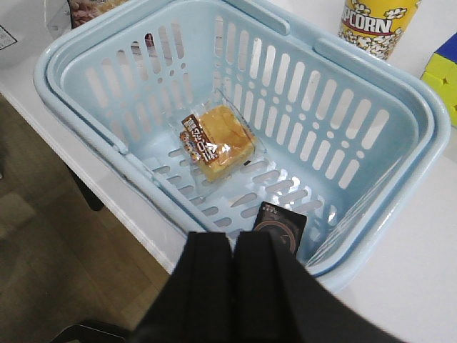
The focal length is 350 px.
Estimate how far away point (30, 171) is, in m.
1.385
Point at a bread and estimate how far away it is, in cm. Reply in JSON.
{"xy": [217, 142], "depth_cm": 42.0}
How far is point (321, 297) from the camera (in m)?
0.076
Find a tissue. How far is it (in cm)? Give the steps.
Pixel: (282, 223)
Edges: (255, 220), (301, 237)
Span in pixels = sqrt((301 - 255)^2 + (237 - 220)^2) = 49 px
Actual span ≈ 5.3 cm
Depth = focal length * actual span / span in pixels = 350 * 5.3 / 49 = 37.9 cm
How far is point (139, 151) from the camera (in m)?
0.464
